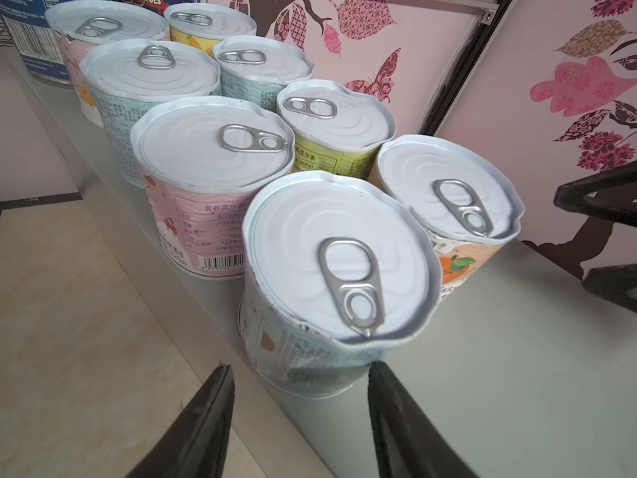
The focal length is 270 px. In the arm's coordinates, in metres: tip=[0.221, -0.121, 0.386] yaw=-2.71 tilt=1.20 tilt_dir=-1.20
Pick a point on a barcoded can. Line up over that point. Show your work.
Barcoded can: at (342, 281)
Where the gripper would land: (295, 381)
Error right in the image ≈ 0.012 m
Error up in the image ≈ 0.022 m
Image right, in the arm's axes = (cos(yaw), sin(yaw)) = (cos(-2.71), sin(-2.71)) = (-0.908, -0.418)
Image up, in the arm's axes = (-sin(yaw), cos(yaw)) = (0.418, -0.908)
Move = error right × image right + error up × image up = 0.012 × (-0.908, -0.418) + 0.022 × (0.418, -0.908) = (-0.002, -0.025) m
Target = tip + move = (0.221, -0.121) + (-0.002, -0.025) = (0.219, -0.146) m
Distance to move = √((-0.002)² + (-0.025)²) = 0.025 m
Lined up before moving (within 0.02 m)? 0.025 ≥ 0.02, so no
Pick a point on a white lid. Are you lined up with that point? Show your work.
White lid: at (178, 148)
Where the gripper would land: (295, 381)
Error right in the image ≈ -0.055 m
Error up in the image ≈ 0.078 m
Image right, in the arm's axes = (cos(yaw), sin(yaw)) = (cos(-2.71), sin(-2.71)) = (-0.908, -0.418)
Image up, in the arm's axes = (-sin(yaw), cos(yaw)) = (0.418, -0.908)
Move = error right × image right + error up × image up = -0.055 × (-0.908, -0.418) + 0.078 × (0.418, -0.908) = (0.083, -0.048) m
Target = tip + move = (0.221, -0.121) + (0.083, -0.048) = (0.304, -0.169) m
Distance to move = √(0.083² + (-0.048)²) = 0.096 m
Lined up (within 0.02 m)? 0.096 ≥ 0.02, so no
